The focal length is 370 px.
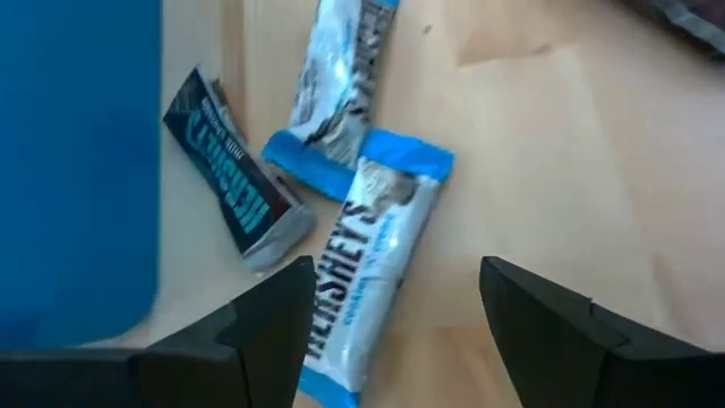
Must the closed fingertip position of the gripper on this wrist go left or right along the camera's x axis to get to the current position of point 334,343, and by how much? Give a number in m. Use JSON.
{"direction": "left", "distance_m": 0.020}

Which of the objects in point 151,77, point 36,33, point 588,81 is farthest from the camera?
point 151,77

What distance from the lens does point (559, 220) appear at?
0.12 metres

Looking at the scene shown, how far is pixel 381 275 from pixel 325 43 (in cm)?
8.6

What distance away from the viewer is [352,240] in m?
0.12

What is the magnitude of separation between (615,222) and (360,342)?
0.09m

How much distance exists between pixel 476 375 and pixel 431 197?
0.190 feet

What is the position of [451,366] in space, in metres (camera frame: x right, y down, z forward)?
(0.027, 0.051, 0.116)

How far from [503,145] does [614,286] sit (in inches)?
2.24

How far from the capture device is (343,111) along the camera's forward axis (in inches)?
5.11

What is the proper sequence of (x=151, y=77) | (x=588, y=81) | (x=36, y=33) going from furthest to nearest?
(x=151, y=77), (x=588, y=81), (x=36, y=33)

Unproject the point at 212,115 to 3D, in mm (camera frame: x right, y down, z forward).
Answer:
(-55, -33, 131)

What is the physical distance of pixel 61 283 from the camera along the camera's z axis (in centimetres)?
10.2

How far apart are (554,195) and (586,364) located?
0.07 m

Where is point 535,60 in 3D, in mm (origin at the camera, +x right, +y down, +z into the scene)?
(63, -54, 135)

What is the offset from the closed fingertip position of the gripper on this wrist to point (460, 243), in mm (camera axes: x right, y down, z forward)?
(22, -7, 15)

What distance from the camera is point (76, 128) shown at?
11.5cm

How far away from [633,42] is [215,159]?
15.5cm

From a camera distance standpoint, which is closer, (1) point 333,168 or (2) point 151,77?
(1) point 333,168

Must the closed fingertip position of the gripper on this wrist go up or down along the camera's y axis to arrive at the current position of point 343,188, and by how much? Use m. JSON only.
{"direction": "up", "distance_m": 0.026}

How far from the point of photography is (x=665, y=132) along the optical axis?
12.0cm

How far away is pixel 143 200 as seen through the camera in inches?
5.59

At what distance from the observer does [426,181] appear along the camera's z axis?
122mm

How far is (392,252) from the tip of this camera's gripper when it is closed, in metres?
0.009

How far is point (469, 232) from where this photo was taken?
4.92 inches

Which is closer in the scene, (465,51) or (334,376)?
(334,376)

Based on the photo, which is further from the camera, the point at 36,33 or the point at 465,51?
the point at 465,51
